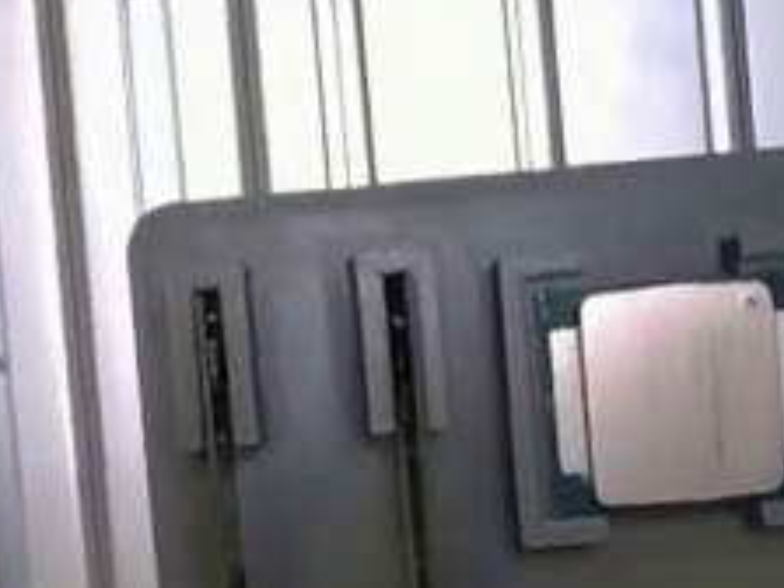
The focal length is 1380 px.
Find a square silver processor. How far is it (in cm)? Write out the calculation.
Location: (691, 411)
Opposite edges: (670, 285), (686, 501)
Size in pixels = sqrt((686 - 670)^2 + (501 - 285)^2) = 217 px
Physical size ≈ 4.2 cm
Depth = focal length * physical size / size in pixels = 1380 * 4.2 / 217 = 26.7 cm
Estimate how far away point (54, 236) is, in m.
0.294
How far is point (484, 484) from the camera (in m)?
0.281
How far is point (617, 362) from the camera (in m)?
0.267
